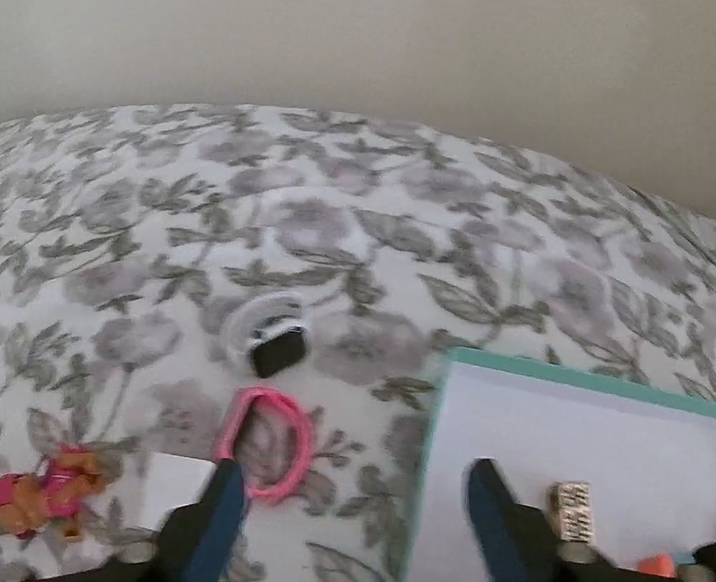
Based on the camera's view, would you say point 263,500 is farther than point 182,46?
No

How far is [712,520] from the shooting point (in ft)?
0.62

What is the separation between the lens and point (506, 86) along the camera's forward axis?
42.2cm

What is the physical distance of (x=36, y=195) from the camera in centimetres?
38.5

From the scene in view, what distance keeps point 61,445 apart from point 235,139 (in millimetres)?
330

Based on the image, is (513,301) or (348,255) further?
(348,255)

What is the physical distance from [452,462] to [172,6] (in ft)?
1.84

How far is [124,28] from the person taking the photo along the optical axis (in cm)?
44.6

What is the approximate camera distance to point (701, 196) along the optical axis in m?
0.42

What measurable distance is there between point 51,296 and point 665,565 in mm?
452

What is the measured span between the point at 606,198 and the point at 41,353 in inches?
20.34

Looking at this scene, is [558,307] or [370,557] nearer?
[370,557]

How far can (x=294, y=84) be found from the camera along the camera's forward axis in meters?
0.47

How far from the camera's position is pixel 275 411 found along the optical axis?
0.24m

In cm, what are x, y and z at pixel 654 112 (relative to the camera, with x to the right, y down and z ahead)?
(32.7, -21.4, 38.1)

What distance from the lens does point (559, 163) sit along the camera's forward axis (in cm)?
42.1

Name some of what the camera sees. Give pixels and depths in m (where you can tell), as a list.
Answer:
- small watch [276,349]: 0.245 m
- pink band [270,442]
- white charger [175,478]: 0.190 m
- bedspread [139,263]: 0.303 m

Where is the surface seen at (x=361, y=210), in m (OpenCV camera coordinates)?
(0.003, -0.061, 0.330)
